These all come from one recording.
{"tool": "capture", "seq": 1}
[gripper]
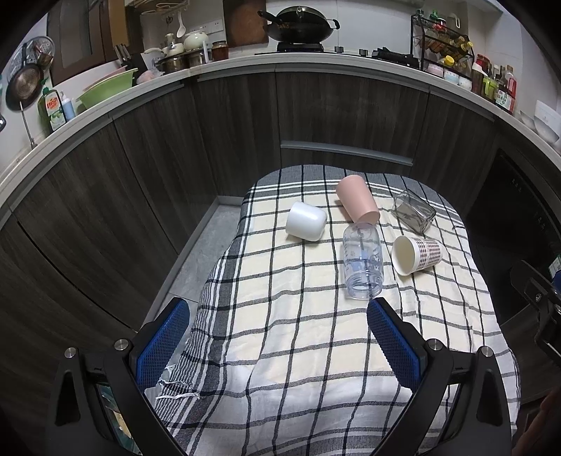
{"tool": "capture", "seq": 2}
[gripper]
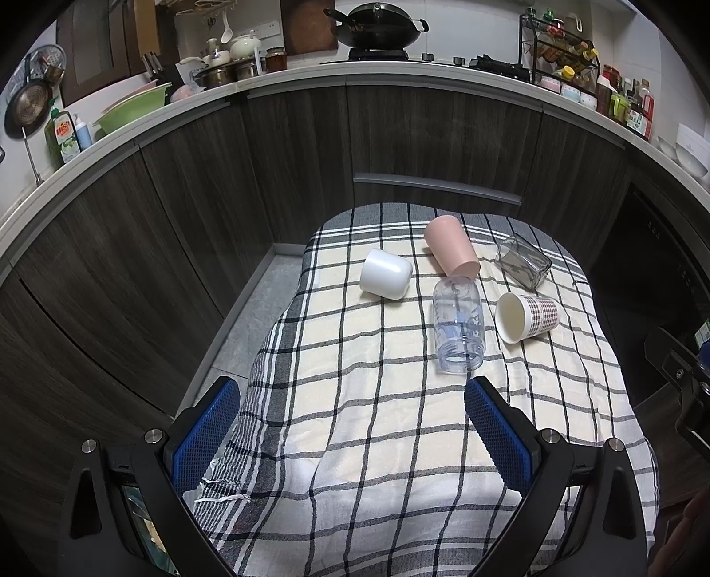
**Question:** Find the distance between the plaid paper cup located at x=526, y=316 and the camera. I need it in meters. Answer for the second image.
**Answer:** 0.302 metres

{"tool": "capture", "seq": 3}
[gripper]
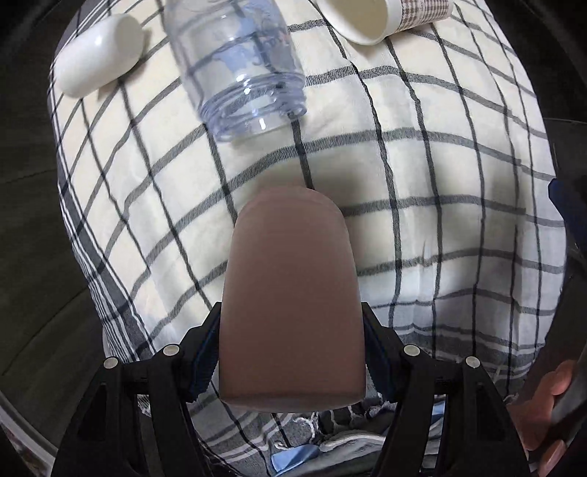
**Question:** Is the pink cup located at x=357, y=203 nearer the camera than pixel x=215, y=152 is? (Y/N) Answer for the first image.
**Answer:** Y

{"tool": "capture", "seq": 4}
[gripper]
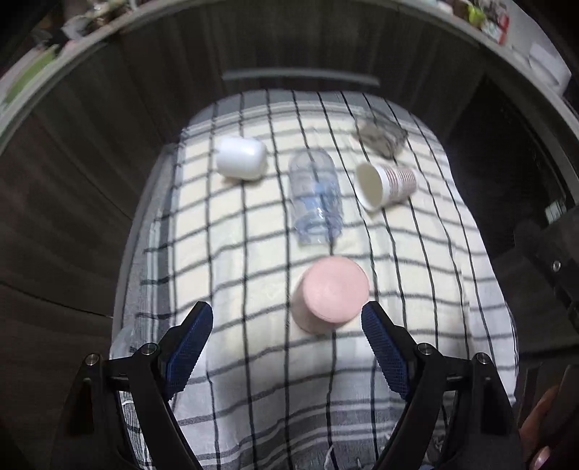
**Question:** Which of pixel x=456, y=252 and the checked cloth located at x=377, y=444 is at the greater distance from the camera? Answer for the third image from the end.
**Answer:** pixel x=456, y=252

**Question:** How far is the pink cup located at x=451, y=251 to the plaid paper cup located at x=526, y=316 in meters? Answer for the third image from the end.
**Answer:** 0.160 metres

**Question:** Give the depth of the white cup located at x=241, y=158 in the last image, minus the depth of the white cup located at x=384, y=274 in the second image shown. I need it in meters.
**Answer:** -0.081 metres

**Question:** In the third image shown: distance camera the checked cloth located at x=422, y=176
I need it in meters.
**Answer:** 0.143 metres

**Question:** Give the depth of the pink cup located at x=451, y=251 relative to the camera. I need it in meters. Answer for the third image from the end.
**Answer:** 0.407 metres

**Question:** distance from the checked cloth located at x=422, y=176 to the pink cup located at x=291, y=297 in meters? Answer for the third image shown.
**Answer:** 0.138 metres

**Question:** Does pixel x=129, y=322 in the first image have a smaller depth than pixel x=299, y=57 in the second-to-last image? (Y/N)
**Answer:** N

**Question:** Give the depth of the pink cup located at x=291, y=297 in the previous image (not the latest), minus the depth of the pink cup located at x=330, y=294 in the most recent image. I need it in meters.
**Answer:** -0.090 metres

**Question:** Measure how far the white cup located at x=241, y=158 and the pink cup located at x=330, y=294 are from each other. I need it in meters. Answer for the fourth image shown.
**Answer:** 0.225 metres

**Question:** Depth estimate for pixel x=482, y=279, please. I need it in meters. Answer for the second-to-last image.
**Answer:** 0.174 metres

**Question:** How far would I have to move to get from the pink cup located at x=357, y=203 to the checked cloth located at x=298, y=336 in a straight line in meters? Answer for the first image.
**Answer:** 0.277 metres

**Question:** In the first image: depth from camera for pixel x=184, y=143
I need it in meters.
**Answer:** 0.795 metres

